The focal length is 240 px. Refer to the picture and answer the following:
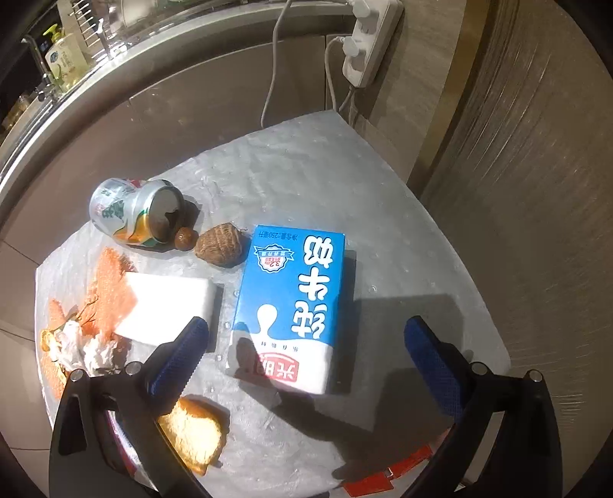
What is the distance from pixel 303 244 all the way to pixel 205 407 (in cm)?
14.9

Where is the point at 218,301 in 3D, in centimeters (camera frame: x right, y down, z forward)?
(-7.3, 4.1, 18.5)

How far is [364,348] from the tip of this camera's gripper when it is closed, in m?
0.07

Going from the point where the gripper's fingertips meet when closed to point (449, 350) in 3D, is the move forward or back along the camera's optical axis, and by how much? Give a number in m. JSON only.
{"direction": "back", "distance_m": 0.055}

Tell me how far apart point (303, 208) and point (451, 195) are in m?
0.17

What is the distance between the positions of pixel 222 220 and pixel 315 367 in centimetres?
16.0

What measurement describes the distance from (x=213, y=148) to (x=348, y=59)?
9.21 inches

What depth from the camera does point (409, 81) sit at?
0.23m

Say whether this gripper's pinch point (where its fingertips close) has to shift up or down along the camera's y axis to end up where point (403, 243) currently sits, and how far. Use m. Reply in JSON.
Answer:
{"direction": "up", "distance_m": 0.045}

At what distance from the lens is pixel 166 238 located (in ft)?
0.64

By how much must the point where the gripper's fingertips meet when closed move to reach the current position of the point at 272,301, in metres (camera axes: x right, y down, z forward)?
(-0.021, -0.006, 0.013)

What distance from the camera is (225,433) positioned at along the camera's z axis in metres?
0.14

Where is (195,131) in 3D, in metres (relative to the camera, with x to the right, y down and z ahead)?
(-0.171, -0.188, 0.304)

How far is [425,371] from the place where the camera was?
0.08m

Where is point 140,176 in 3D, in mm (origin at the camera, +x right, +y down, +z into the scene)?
(-283, -128, 315)

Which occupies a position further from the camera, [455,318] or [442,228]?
[442,228]

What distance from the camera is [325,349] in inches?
5.06

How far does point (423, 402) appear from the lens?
0.470 ft

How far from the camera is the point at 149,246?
0.21 m

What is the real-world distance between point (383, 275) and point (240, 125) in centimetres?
31.8

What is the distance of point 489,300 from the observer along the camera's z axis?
218mm

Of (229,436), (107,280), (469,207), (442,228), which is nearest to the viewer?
(229,436)

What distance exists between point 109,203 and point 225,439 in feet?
0.77

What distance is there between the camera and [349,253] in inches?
7.83

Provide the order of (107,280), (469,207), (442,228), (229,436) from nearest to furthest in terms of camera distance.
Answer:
(229,436) < (107,280) < (469,207) < (442,228)

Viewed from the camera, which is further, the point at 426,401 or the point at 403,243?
the point at 403,243

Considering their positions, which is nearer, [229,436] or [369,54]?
[229,436]
